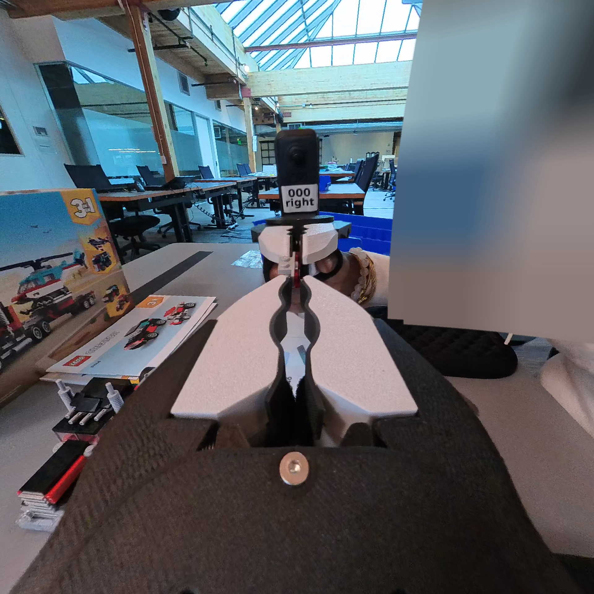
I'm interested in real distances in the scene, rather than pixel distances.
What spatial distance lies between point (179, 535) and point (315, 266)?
0.619 ft

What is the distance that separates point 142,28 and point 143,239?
3.13 metres

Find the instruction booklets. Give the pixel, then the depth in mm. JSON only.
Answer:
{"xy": [135, 337], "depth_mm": 348}

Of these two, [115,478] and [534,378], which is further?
[534,378]

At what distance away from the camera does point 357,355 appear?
0.261 feet

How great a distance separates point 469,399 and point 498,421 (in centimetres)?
2.7

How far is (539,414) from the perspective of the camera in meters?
0.23

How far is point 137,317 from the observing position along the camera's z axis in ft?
1.30

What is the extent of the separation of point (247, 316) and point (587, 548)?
9.67 inches

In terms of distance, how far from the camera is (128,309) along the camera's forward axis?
1.354ft

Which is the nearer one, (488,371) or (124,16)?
(488,371)

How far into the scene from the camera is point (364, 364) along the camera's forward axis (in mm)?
76

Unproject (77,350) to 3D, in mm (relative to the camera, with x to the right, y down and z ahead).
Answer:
(-284, 69, 323)

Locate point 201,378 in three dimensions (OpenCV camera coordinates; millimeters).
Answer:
(-28, 24, 72)

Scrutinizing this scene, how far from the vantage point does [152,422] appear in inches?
2.42

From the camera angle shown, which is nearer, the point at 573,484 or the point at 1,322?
the point at 573,484

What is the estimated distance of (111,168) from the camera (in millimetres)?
4661

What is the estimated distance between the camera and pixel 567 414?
9.02 inches
